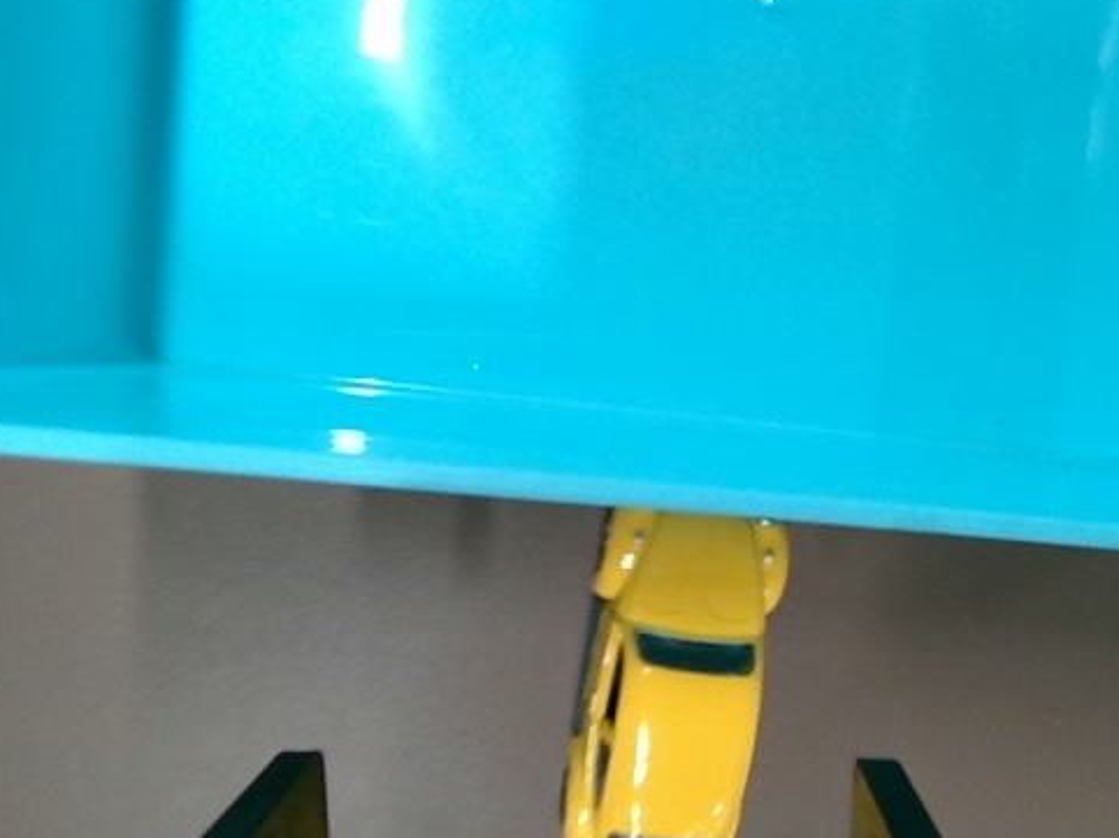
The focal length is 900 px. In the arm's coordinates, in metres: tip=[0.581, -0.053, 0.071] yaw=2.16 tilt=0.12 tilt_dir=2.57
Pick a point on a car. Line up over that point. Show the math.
Car: at (667, 718)
Spot straight below the gripper: (582, 658)
Gap right in the picture ~ 0.019 m
Gap up in the picture ~ -0.009 m
Picture right, in the arm's axes = (cos(yaw), sin(yaw)) = (cos(2.16), sin(2.16)) = (-0.556, 0.831)
Picture up, in the arm's axes = (-sin(yaw), cos(yaw)) = (-0.831, -0.556)
Move = gap right * picture right + gap up * picture up = 0.019 * (-0.556, 0.831) + (-0.009) * (-0.831, -0.556) = (-0.003, 0.021) m
Goal = tip + move = (0.581, -0.053) + (-0.003, 0.021) = (0.578, -0.032) m
Distance to move = sqrt((-0.003)**2 + 0.021**2) = 0.021 m
Lined up before the move (within 0.02 m)? 0.021 >= 0.02, so no
